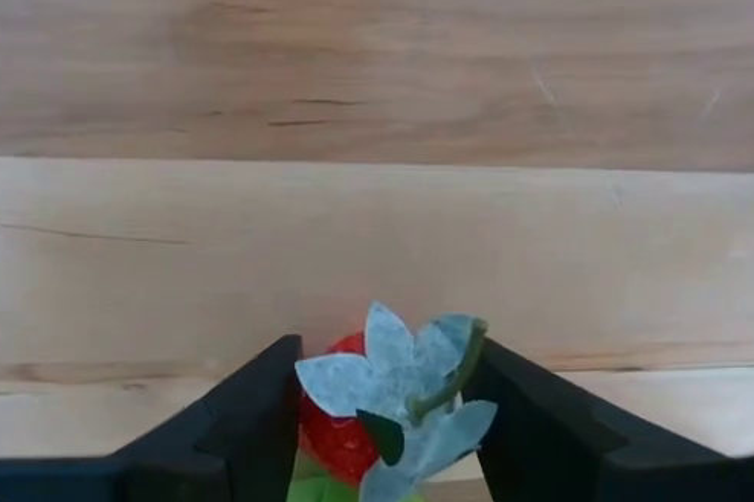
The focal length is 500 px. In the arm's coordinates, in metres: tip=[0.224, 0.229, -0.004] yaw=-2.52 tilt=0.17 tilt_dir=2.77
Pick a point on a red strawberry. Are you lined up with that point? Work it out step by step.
Red strawberry: at (335, 426)
Spot straight below the gripper: (389, 354)
Gap right in the picture ≈ -0.013 m
Gap up in the picture ≈ 0.001 m
Picture right, in the arm's axes = (cos(yaw), sin(yaw)) = (cos(-2.52), sin(-2.52)) = (-0.813, -0.582)
Picture up, in the arm's axes = (-sin(yaw), cos(yaw)) = (0.582, -0.813)
Move = gap right · picture right + gap up · picture up = -0.013 · (-0.813, -0.582) + 0.001 · (0.582, -0.813) = (0.011, 0.007) m
Goal = tip + move = (0.224, 0.229) + (0.011, 0.007) = (0.235, 0.236) m
Distance to move = √(0.011² + 0.007²) = 0.013 m
Lined up (within 0.02 m)? 0.013 < 0.02, so yes
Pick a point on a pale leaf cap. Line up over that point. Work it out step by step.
Pale leaf cap: at (454, 360)
Spot straight below the gripper: (389, 354)
Gap right in the picture ≈ 0.008 m
Gap up in the picture ≈ 0.011 m
Picture right, in the arm's axes = (cos(yaw), sin(yaw)) = (cos(-2.52), sin(-2.52)) = (-0.813, -0.582)
Picture up, in the arm's axes = (-sin(yaw), cos(yaw)) = (0.582, -0.813)
Move = gap right · picture right + gap up · picture up = 0.008 · (-0.813, -0.582) + 0.011 · (0.582, -0.813) = (0.000, -0.014) m
Goal = tip + move = (0.224, 0.229) + (0.000, -0.014) = (0.224, 0.215) m
Distance to move = √(0.000² + (-0.014)²) = 0.014 m
Lined up already (within 0.02 m)? 0.014 < 0.02, so yes
